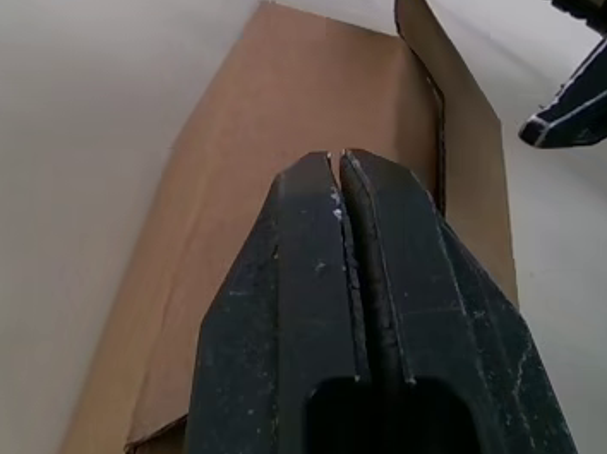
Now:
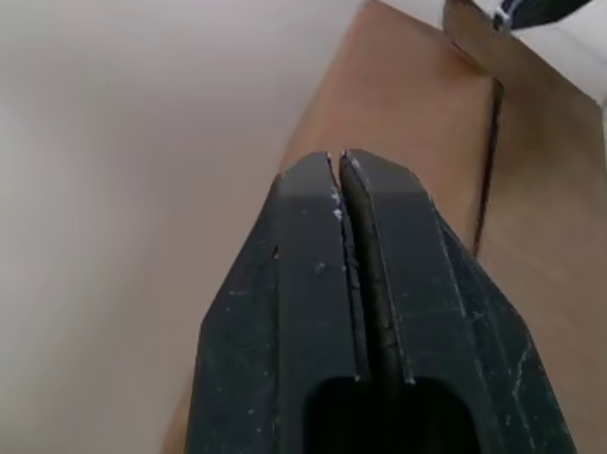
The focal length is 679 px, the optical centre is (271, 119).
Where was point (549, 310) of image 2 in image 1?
hidden
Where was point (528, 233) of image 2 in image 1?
hidden
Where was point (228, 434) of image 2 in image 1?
on the gripper
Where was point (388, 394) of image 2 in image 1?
on the gripper
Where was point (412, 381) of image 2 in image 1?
on the gripper
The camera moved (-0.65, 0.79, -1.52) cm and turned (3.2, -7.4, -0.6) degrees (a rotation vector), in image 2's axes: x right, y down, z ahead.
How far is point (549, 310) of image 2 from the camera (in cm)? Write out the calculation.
In image 1: hidden, so can't triangulate
Estimated depth: about 11.6 cm
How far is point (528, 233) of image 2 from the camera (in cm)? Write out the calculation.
In image 1: hidden, so can't triangulate
Estimated depth: about 12.9 cm
